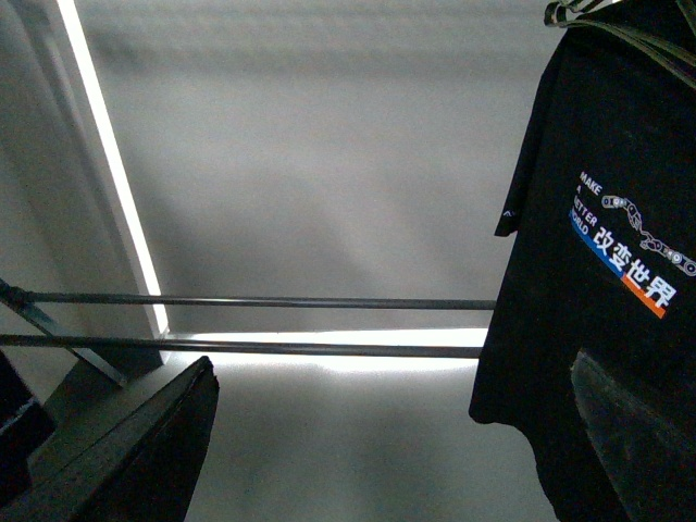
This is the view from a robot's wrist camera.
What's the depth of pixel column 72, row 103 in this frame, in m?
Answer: 1.236 meters from the camera.
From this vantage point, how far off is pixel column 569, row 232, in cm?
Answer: Roughly 63.0 centimeters.
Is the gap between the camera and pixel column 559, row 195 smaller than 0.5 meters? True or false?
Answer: false
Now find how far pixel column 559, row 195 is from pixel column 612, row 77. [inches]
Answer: Approximately 7.2 inches.
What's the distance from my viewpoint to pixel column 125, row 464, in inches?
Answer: The depth is 2.6 inches.
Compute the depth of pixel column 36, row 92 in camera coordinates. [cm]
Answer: The camera is 122.1 centimeters from pixel column 36, row 92.
